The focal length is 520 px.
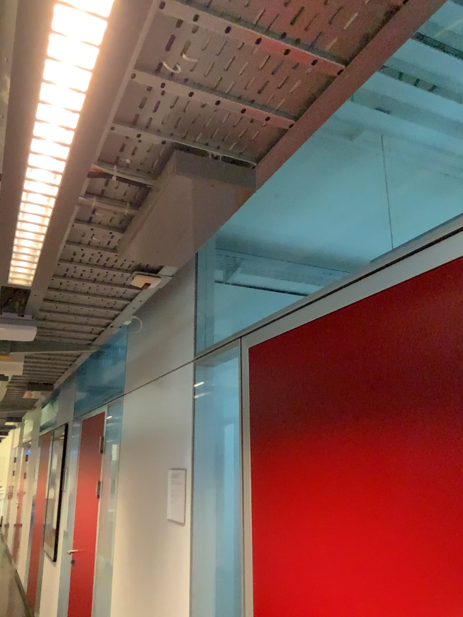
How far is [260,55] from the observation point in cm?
81

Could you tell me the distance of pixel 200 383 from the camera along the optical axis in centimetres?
223

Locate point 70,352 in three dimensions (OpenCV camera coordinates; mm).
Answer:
(-883, 275, 2832)

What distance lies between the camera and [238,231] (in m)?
2.62

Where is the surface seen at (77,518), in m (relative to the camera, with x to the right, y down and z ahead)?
(-1.24, 1.75, 4.16)

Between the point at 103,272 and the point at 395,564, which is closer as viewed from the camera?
the point at 395,564

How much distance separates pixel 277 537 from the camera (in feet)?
4.79

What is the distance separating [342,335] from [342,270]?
2.25m

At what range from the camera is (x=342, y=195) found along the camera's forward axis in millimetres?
2889

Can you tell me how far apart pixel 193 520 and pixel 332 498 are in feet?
3.17

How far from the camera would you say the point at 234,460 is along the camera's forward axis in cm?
210

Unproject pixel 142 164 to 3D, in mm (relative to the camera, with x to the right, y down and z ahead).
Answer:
(-187, -292, 1091)

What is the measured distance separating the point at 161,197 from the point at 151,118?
0.18 m

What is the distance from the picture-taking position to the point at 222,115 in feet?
3.13

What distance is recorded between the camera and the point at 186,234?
1.26m

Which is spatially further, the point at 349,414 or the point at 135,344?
the point at 135,344

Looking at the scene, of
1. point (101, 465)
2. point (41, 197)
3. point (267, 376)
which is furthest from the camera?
point (101, 465)

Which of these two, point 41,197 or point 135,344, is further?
point 135,344

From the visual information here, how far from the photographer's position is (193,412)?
2.19m

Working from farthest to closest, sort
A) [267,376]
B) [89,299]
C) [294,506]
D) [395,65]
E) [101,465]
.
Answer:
[101,465] → [395,65] → [89,299] → [267,376] → [294,506]

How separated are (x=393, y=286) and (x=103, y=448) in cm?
342

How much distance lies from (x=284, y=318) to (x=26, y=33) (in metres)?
1.07

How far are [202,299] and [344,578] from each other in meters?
1.39
